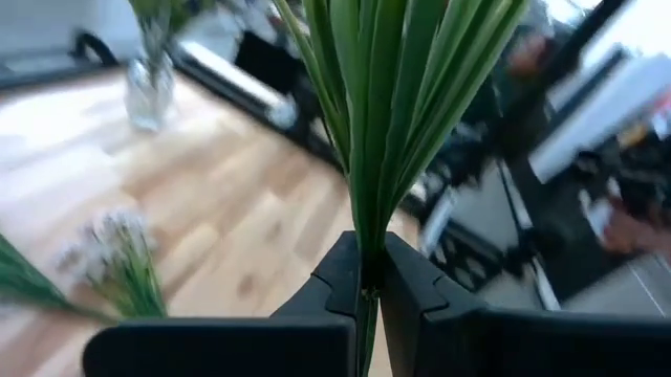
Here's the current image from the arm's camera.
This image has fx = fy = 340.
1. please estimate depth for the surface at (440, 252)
82.7 centimetres.
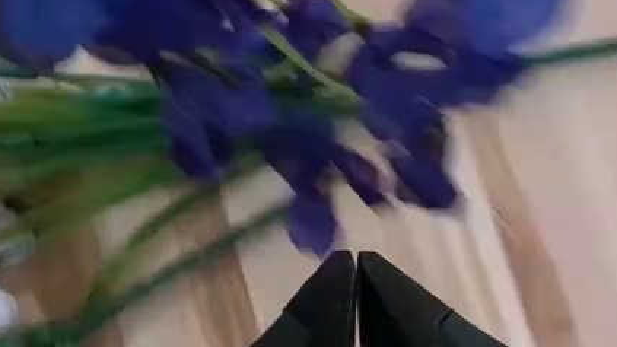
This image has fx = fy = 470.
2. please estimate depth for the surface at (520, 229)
16.3 centimetres.
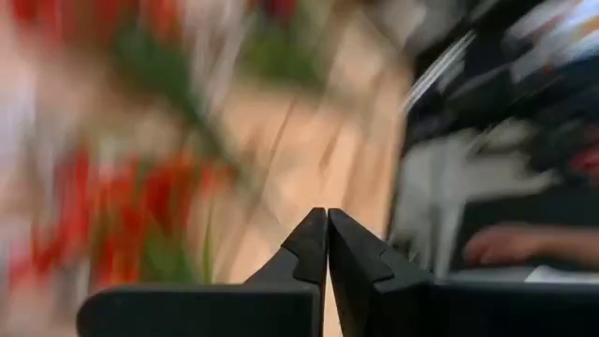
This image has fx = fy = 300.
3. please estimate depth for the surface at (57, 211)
22.6 centimetres.
